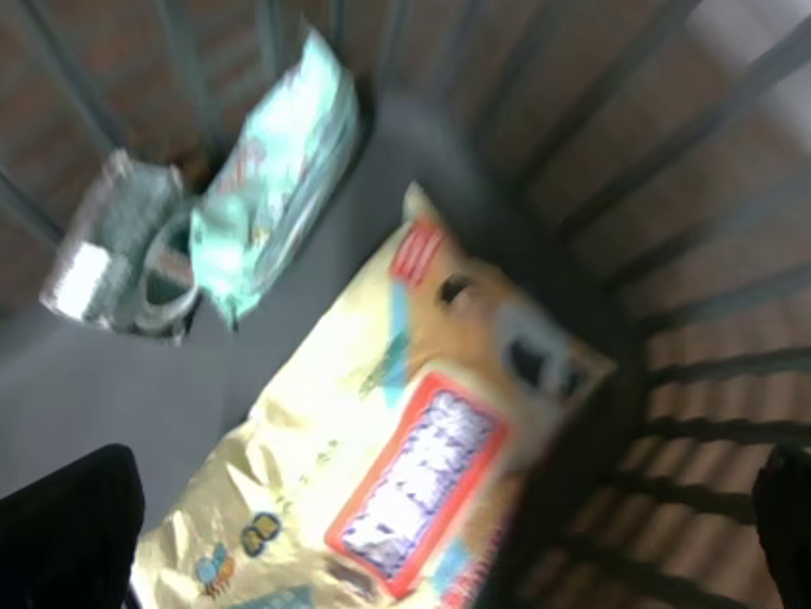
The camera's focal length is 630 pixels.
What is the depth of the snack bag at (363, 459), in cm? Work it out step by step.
True size ≈ 12.2 cm
Edges: (268, 386), (491, 557)
Size in the image = √((491 − 268)² + (557 − 386)²) = 281 px
Depth = focal length × true size ÷ size in the image = 630 × 12.2 ÷ 281 = 27.4 cm
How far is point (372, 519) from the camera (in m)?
0.251
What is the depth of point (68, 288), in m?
0.218
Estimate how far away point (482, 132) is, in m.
0.313
